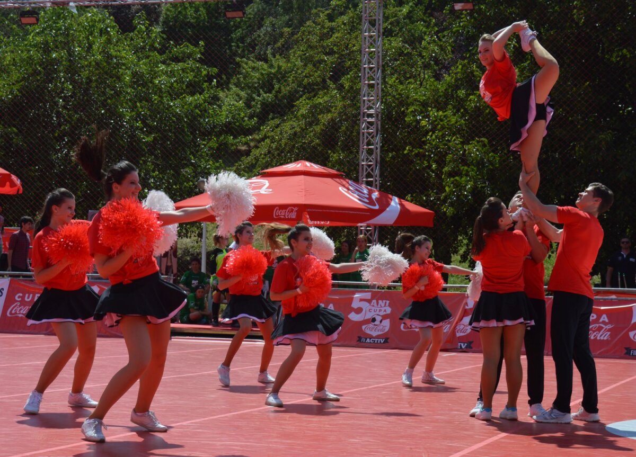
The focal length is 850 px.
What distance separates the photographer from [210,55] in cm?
4462

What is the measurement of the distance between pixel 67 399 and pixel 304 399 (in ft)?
7.25

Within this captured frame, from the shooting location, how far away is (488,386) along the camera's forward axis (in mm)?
6863

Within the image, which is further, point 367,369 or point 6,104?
point 6,104

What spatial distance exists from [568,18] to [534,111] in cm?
1455

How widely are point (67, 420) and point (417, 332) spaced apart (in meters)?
8.69

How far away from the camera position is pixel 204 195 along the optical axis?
1506 centimetres

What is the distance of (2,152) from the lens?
25781mm

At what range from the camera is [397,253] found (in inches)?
365

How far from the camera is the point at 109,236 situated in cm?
555

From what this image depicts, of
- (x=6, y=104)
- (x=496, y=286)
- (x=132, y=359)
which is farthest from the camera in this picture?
(x=6, y=104)

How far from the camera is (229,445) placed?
18.7 ft

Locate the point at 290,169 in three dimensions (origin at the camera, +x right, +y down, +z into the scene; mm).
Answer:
(-494, -1053, 15016)

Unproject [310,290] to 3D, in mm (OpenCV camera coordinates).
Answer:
(-70, 572, 7738)

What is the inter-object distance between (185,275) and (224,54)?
28.8 meters

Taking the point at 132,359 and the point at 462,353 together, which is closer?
the point at 132,359

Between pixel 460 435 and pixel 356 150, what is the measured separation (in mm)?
19599

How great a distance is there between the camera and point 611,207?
18.4 meters

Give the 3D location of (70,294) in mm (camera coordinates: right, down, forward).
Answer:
(-2079, 557, 7117)

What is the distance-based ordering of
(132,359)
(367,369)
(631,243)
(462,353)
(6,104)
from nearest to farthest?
(132,359), (367,369), (462,353), (631,243), (6,104)

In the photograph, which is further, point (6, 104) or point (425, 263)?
point (6, 104)

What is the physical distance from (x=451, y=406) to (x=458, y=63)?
645 inches

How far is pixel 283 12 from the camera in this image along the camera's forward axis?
46906 millimetres
